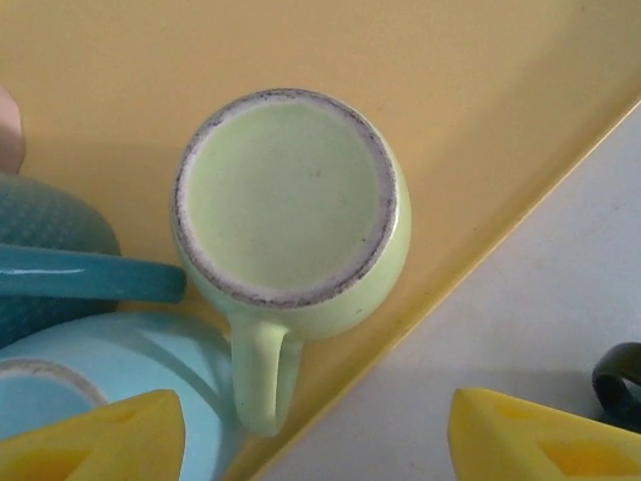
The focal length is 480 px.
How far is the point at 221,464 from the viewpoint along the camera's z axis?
0.531 ft

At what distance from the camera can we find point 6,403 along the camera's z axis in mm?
115

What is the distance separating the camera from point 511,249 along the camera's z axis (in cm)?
22.4

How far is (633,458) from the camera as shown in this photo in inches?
2.59

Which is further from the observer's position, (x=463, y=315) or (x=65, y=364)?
(x=463, y=315)

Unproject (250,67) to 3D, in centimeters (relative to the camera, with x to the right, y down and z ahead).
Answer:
(-3.4, -8.5, 23.5)

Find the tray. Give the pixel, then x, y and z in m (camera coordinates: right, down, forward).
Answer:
(504, 65), at (0.089, -0.085, 0.233)

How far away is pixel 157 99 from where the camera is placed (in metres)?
0.233

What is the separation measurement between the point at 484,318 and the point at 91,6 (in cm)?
24.7

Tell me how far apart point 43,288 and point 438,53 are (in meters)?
0.199

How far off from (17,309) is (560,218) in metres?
0.225

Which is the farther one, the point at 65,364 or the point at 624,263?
the point at 624,263

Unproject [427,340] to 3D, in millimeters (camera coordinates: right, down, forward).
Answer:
(48, 45, 219)

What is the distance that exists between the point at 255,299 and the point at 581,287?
17.2 cm

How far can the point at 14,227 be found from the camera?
153mm

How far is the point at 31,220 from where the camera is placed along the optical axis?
162 mm

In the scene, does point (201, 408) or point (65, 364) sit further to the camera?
point (201, 408)

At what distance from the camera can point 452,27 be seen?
236mm
